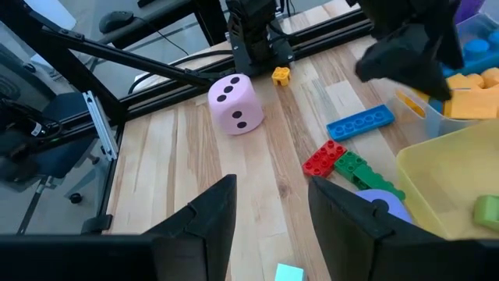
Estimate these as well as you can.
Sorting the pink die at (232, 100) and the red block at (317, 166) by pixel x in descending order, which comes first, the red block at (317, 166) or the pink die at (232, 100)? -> the red block
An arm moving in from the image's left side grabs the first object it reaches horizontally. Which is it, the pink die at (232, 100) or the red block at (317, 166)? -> the pink die
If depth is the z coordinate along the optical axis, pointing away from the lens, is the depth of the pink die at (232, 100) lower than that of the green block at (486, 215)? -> no
